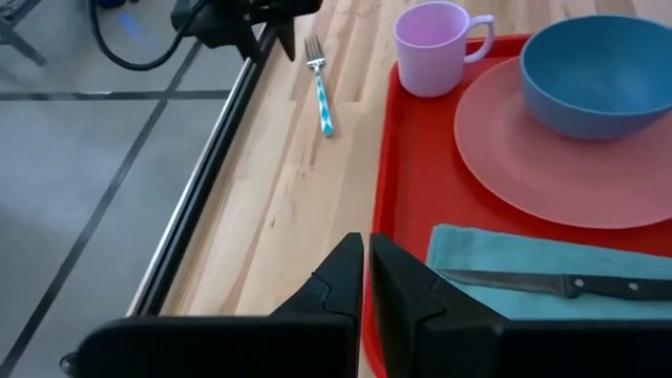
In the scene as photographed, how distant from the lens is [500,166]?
383 mm

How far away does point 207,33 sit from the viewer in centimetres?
36.9

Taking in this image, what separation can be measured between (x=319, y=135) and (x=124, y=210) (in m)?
1.59

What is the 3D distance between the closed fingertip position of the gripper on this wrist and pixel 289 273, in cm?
29.0

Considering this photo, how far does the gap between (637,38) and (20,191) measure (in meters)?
2.68

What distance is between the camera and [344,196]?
0.42 m

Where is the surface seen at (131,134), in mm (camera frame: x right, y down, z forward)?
(-1211, -335, 1978)

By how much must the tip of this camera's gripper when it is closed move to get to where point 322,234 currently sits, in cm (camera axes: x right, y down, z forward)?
(-2.8, 3.1, 28.9)

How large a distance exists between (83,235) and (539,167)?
6.450ft

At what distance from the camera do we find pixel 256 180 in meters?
0.46

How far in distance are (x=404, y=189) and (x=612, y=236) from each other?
206 millimetres

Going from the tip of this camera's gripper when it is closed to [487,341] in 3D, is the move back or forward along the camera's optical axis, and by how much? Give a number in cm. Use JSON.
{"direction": "back", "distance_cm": 7.1}

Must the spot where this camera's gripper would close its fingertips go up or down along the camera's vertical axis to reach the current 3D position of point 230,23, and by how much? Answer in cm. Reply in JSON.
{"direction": "up", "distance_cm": 19.7}

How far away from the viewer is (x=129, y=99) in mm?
2172

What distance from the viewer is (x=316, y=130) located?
48.4 centimetres

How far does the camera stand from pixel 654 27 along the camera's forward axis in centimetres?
34.8

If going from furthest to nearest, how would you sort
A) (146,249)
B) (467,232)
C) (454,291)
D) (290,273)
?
1. (146,249)
2. (290,273)
3. (467,232)
4. (454,291)

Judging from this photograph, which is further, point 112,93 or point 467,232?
point 112,93

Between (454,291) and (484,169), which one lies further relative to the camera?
(484,169)

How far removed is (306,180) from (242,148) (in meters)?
0.12

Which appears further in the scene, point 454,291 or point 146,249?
point 146,249

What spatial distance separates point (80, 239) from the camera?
5.392 ft

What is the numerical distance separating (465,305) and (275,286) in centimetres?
34.0

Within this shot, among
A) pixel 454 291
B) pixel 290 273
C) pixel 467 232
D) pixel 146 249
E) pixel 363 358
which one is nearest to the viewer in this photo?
pixel 454 291

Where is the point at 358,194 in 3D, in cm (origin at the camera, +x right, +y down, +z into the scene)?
(2.4, 0.3, 41.4)

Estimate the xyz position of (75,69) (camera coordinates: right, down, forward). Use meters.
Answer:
(-1.989, -0.924, 2.539)

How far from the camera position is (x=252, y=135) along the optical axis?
1.667 ft
